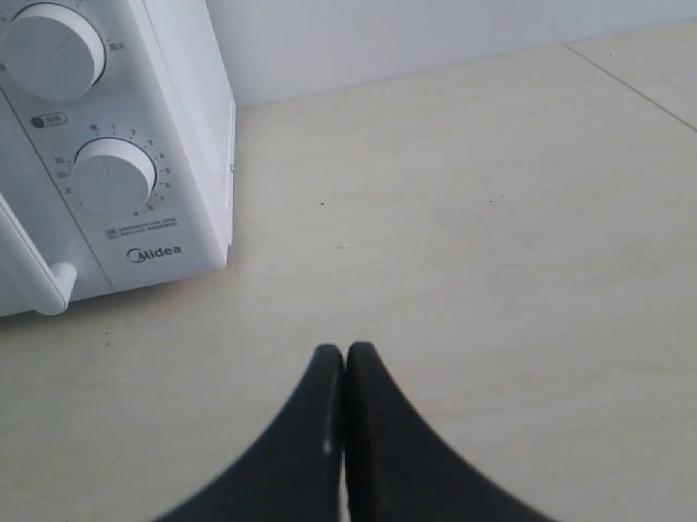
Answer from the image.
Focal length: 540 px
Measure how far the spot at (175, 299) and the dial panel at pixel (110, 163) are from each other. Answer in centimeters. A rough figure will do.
around 13 cm
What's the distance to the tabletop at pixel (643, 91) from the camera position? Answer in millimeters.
around 550 mm
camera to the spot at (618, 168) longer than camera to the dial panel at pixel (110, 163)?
yes
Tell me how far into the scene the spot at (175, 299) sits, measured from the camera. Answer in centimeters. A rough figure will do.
around 40 cm
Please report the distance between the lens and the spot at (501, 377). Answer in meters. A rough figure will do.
around 0.31 m
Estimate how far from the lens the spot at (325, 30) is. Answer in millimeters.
around 627 mm
